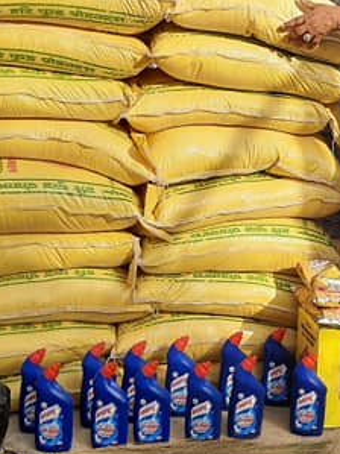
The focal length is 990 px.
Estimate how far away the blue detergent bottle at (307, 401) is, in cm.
295.7
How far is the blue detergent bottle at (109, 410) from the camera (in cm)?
281.4
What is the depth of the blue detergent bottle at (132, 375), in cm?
291.6
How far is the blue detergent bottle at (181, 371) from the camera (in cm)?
299.2
